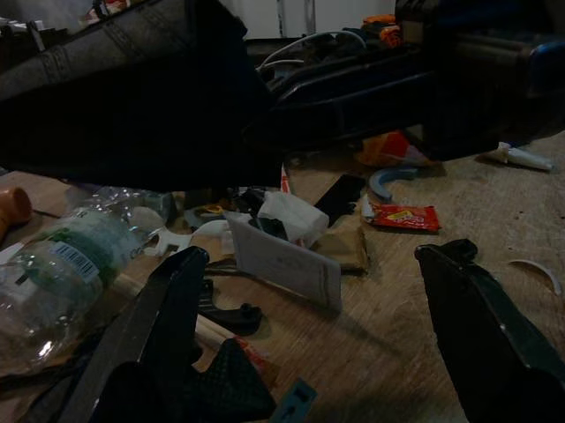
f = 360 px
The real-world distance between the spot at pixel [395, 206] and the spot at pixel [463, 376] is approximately 25 cm.
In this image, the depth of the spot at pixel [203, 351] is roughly 20 cm.
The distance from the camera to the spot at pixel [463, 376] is 8 cm.
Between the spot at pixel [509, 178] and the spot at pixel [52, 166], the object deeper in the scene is the spot at pixel [509, 178].
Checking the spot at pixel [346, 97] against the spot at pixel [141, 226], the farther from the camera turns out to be the spot at pixel [141, 226].
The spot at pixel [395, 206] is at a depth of 32 cm.
